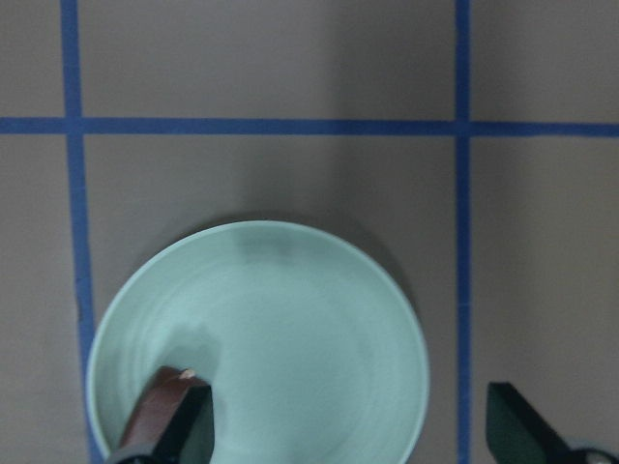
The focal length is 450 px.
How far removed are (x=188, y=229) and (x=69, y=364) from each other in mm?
111

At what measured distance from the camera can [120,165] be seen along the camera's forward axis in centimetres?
27.0

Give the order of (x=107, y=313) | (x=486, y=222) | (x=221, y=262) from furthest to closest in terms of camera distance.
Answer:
(x=486, y=222)
(x=221, y=262)
(x=107, y=313)

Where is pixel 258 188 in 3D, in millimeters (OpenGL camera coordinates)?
(-34, 26, -280)

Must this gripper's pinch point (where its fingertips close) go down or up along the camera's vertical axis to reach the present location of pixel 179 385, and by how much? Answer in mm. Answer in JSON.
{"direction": "down", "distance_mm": 27}

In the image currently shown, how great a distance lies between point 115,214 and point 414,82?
204 mm

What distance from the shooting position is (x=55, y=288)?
10.68 inches

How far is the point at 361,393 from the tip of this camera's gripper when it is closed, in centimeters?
14.4

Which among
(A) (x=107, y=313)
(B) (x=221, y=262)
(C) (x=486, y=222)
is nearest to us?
(A) (x=107, y=313)

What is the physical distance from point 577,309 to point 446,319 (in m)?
0.095

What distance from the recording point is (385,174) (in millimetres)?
288

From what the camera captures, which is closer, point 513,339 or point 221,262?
point 221,262

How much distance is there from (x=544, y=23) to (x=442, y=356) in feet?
0.755

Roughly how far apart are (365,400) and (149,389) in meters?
0.136

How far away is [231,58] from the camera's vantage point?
0.272 m

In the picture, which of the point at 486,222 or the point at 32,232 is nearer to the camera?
the point at 32,232

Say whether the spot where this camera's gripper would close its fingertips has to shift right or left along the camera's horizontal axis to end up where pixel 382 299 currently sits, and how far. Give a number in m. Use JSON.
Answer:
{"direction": "right", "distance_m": 0.031}

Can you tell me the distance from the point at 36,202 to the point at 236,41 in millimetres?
154

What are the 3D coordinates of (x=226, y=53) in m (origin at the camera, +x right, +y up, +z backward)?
(-0.053, 0.108, -0.271)

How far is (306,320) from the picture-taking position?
0.287 meters

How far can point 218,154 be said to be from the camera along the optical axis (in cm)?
27.5

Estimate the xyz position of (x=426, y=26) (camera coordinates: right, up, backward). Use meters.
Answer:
(0.071, 0.130, -0.284)

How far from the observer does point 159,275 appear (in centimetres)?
26.0

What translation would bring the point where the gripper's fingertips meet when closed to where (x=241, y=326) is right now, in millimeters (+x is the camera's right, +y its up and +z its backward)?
(-58, -2, -122)

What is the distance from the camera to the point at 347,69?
0.919 feet

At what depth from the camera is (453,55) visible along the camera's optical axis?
0.941 feet
